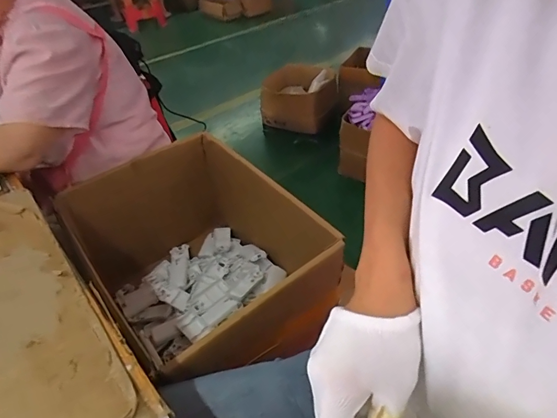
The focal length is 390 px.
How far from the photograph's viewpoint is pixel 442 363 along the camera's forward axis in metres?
0.274

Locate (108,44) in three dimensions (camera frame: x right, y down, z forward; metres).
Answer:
(-0.339, -0.328, 0.782)

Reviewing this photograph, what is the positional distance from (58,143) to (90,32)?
21.9 cm

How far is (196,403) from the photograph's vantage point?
46.2 cm

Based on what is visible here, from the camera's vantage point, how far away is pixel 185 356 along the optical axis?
1.718 feet

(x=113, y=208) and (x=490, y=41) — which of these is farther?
(x=113, y=208)

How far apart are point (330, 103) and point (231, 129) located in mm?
495

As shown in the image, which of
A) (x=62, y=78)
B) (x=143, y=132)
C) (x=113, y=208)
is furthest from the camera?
(x=143, y=132)

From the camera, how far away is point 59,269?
0.480m

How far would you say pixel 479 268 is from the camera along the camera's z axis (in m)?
0.233

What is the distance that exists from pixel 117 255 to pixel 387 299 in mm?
761

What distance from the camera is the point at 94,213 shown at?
2.538 feet

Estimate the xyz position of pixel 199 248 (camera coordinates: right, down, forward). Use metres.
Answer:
(-0.205, 0.104, 1.017)

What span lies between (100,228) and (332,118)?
1307 millimetres

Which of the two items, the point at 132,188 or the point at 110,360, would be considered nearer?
the point at 110,360

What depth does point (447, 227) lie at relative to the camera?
9.74 inches

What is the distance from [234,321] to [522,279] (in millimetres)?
407

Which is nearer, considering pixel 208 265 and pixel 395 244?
pixel 395 244

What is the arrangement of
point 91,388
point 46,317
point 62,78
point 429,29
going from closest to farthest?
point 429,29 < point 91,388 < point 46,317 < point 62,78

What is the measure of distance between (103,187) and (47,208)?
0.234 metres

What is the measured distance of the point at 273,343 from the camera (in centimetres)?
63.4

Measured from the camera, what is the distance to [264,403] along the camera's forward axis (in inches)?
18.33

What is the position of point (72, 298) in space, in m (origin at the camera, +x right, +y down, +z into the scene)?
(-0.235, 0.102, 0.447)
